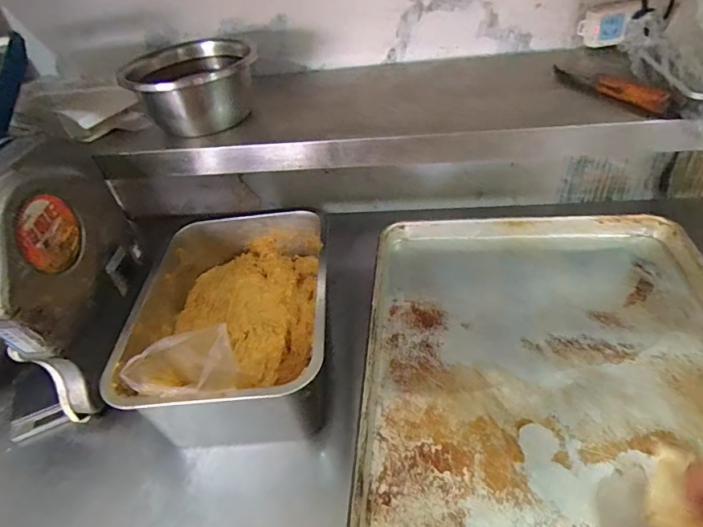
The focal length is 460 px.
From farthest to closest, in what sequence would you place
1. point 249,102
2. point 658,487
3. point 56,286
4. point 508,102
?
point 249,102 > point 508,102 > point 56,286 > point 658,487

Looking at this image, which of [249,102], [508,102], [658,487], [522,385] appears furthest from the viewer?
[249,102]

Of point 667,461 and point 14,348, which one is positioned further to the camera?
point 14,348

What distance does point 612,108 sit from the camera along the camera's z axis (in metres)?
0.576

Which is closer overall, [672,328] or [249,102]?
[672,328]

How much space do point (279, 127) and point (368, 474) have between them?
21.36 inches

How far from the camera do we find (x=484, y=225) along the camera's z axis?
67.9 centimetres

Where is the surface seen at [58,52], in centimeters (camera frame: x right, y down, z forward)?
(-57.1, -41.0, 88.6)

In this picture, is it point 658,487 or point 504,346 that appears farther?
point 504,346

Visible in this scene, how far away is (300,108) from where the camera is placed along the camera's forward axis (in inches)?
29.05

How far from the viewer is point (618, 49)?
686 millimetres

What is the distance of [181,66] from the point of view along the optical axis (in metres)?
0.733

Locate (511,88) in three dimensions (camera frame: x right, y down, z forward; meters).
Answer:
(0.235, -0.257, 0.670)

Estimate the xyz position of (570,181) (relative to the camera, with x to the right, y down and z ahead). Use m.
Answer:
(0.448, -0.166, 0.930)

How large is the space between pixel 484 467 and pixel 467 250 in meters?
0.326

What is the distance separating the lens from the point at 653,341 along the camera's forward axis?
51.2 centimetres

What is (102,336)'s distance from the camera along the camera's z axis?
63.3 centimetres

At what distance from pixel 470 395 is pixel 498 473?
8.5 cm

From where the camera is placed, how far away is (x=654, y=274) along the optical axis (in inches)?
23.00

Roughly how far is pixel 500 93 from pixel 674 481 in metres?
0.517

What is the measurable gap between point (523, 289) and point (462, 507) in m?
0.293

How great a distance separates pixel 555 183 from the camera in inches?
36.81

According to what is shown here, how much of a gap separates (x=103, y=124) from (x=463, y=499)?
72.9 cm
